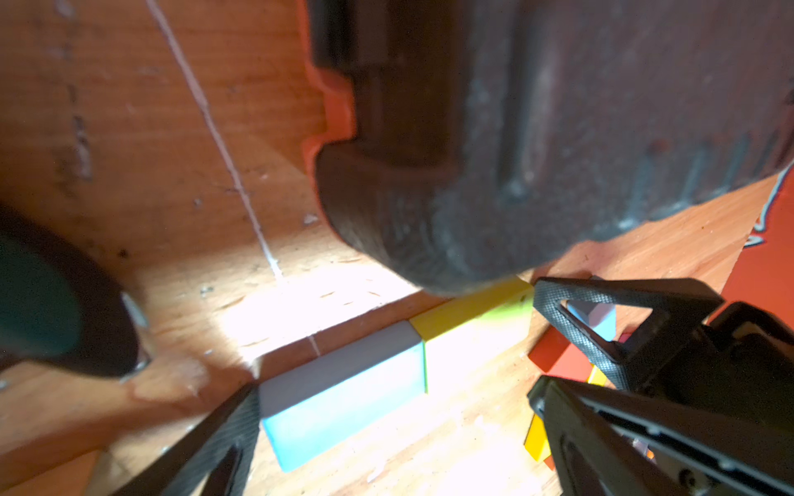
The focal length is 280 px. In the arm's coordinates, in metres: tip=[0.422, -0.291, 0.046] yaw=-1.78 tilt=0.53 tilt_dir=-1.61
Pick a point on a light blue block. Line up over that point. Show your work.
Light blue block: pixel (321, 401)
Going straight down, the gripper lands at: (389, 377)
Offset right in the image ≈ -0.024 m
Offset up in the image ≈ 0.003 m
Image right, in the arm's axes = (cos(yaw), sin(yaw)) = (cos(-1.78), sin(-1.78)) = (-0.208, -0.978)
Image up, in the arm's axes = (-sin(yaw), cos(yaw)) = (0.978, -0.208)
Move = offset right * image right + offset up * image up = -0.024 * (-0.208, -0.978) + 0.003 * (0.978, -0.208) = (0.008, 0.023) m
Goal = tip + move = (0.422, -0.291) + (0.008, 0.023) = (0.430, -0.268) m
Distance to move = sqrt(0.008^2 + 0.023^2) = 0.024 m
Lined up before the move (within 0.02 m)? 0.024 >= 0.02, so no
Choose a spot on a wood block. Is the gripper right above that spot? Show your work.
Wood block: pixel (478, 324)
Going straight down, the gripper lands at: (389, 377)
Offset right in the image ≈ 0.041 m
Offset up in the image ≈ 0.008 m
Image right, in the arm's axes = (cos(yaw), sin(yaw)) = (cos(-1.78), sin(-1.78)) = (-0.208, -0.978)
Image up, in the arm's axes = (-sin(yaw), cos(yaw)) = (0.978, -0.208)
Move = offset right * image right + offset up * image up = 0.041 * (-0.208, -0.978) + 0.008 * (0.978, -0.208) = (-0.001, -0.042) m
Goal = tip + move = (0.422, -0.291) + (-0.001, -0.042) = (0.421, -0.333) m
Distance to move = sqrt((-0.001)^2 + (-0.042)^2) = 0.042 m
Lined up (within 0.02 m)? 0.042 >= 0.02, so no
